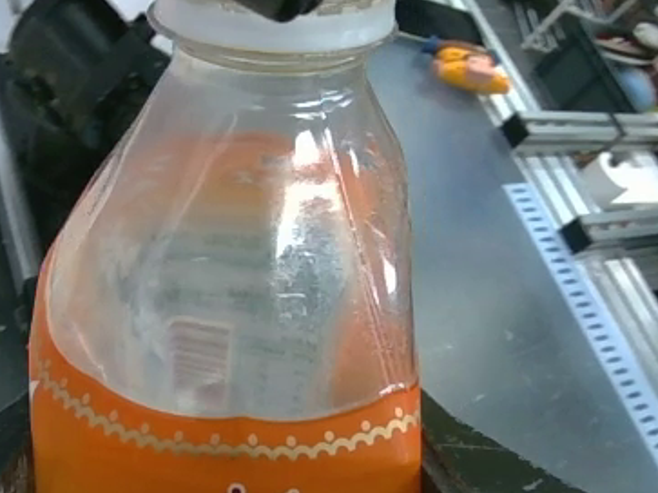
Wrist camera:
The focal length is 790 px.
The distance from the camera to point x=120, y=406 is 8.8 centimeters.
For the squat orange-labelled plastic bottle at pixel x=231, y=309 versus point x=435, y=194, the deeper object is point x=435, y=194.
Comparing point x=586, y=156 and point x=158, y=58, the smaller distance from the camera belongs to point x=158, y=58.
